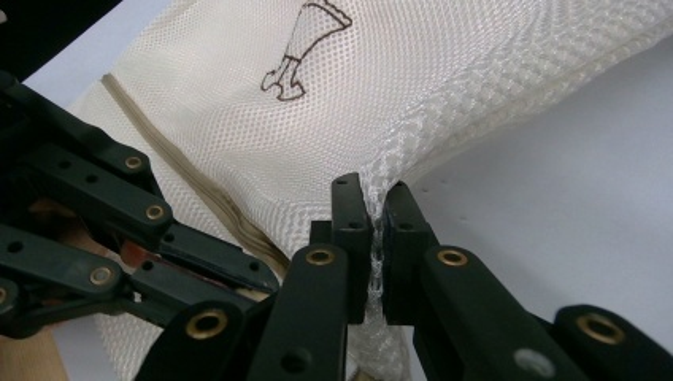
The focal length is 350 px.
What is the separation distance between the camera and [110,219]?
0.405 ft

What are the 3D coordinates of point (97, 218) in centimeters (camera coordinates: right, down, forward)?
(-8.7, 1.0, 12.6)

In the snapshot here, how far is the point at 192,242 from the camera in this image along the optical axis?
0.102 m

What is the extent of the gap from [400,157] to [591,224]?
0.100m

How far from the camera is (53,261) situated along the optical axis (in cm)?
10.2

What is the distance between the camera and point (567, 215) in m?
0.147

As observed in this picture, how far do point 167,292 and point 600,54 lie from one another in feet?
0.510

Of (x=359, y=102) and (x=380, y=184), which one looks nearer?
(x=380, y=184)

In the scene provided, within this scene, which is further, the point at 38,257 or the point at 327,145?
the point at 327,145

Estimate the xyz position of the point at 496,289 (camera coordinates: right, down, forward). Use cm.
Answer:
(2.8, 1.7, 6.0)

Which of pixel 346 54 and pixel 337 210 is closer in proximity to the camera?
pixel 337 210

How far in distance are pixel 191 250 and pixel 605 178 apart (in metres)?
0.168

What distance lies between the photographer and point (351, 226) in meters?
0.081

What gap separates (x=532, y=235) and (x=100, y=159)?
0.578 feet

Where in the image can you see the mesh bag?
(445,96)

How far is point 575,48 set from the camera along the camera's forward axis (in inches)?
4.11

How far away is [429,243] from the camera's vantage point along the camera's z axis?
76 millimetres

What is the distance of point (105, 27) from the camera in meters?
0.410
